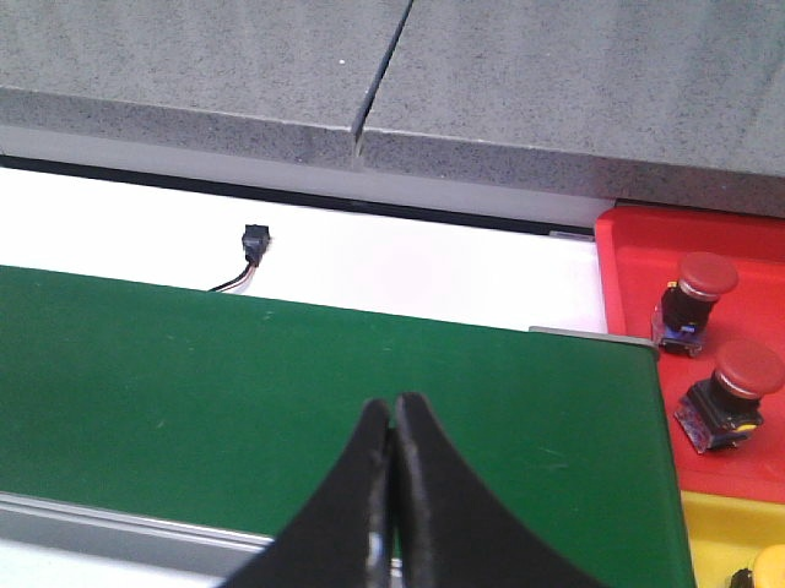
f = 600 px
**Must the jaws be moved left so they line up with the red button at (748, 364)? Write 1 for yes and 0 for no.**
0

**Which direction, left or right, aligns the end effector with the yellow tray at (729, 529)? Tell me briefly.**
Right, that's it.

**Tool tip moves 40 cm along its heading. Still short of the yellow tray afterwards? Write 1 for yes and 0 for no.**
0

